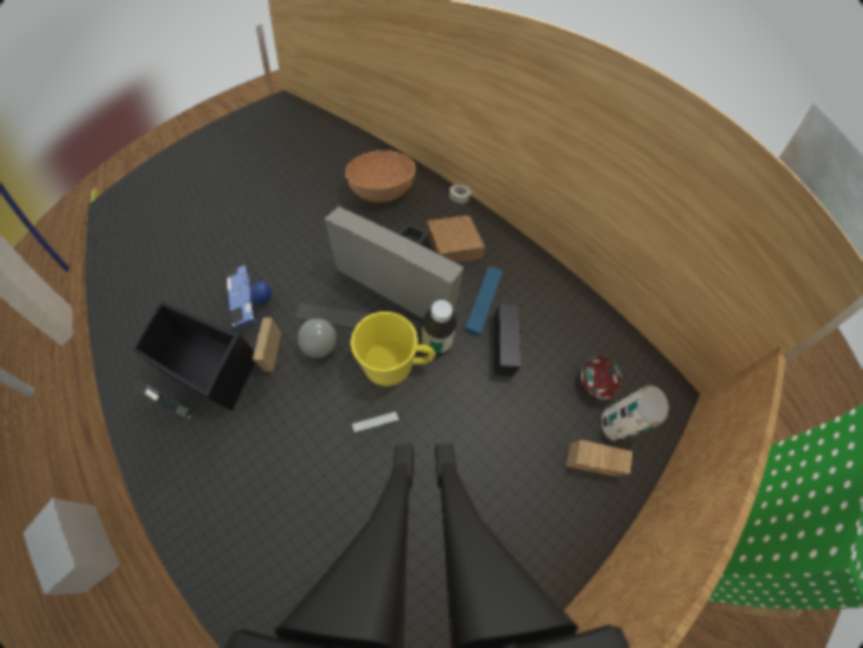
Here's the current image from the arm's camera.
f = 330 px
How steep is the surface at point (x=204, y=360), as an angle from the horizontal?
0 degrees.
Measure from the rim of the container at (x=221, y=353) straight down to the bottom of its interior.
0.08m.
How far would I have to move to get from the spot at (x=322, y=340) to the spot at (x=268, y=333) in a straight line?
0.10m.
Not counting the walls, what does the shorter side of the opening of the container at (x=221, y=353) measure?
0.10m.
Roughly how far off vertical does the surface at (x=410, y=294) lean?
0 degrees.
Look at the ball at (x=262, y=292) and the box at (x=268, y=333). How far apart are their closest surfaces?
0.06m.
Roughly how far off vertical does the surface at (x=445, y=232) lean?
90 degrees.
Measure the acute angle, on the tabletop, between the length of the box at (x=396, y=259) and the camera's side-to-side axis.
32 degrees.
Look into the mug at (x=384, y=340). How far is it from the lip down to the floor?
0.08m.
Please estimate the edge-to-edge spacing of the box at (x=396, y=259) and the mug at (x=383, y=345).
0.06m.
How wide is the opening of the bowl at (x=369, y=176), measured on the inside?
0.16m.
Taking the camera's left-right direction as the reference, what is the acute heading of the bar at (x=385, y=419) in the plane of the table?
19 degrees.
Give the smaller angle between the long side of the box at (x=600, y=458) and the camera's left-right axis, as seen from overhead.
17 degrees.
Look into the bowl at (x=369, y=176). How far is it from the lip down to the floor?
0.07m.
